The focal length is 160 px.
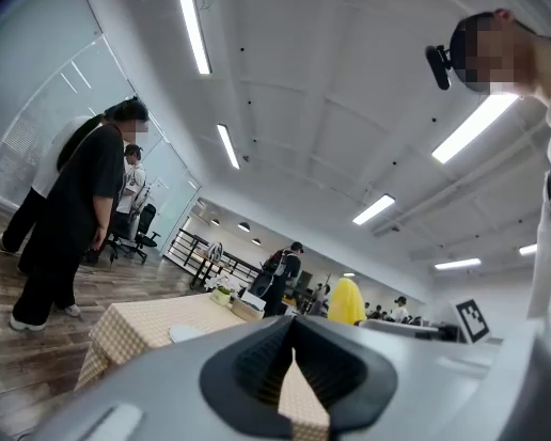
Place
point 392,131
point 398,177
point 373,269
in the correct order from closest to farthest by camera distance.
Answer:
point 392,131 < point 398,177 < point 373,269

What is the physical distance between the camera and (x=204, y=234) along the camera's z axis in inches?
218.71

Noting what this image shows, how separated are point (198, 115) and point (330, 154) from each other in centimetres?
309.9

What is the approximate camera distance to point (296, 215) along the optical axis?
451.8 centimetres

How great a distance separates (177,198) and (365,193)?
15.403 ft

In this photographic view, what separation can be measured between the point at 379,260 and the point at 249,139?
190.39 inches

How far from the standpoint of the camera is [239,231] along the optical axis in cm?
545.8

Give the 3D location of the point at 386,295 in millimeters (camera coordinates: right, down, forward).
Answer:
(3722, 2492, 4372)

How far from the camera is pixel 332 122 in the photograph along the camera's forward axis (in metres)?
2.52

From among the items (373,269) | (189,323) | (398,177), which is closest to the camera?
(189,323)

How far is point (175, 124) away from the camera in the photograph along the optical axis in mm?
2857

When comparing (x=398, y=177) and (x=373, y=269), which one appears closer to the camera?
(x=398, y=177)

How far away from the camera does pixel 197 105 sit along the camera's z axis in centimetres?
302.6

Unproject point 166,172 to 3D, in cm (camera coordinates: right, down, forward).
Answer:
(-243.9, -110.0, 322.5)

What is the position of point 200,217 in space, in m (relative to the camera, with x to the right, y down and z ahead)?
(-2.783, -0.146, 5.733)

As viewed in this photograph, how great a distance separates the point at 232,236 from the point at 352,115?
4763 millimetres

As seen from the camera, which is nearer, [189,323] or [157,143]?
[189,323]

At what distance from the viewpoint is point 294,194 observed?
469.3 centimetres

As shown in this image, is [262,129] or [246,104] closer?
[246,104]

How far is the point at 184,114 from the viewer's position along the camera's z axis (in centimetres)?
290.0

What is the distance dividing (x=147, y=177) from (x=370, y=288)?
6758 millimetres

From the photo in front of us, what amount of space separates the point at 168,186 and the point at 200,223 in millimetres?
2413

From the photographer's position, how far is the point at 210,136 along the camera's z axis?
3881mm
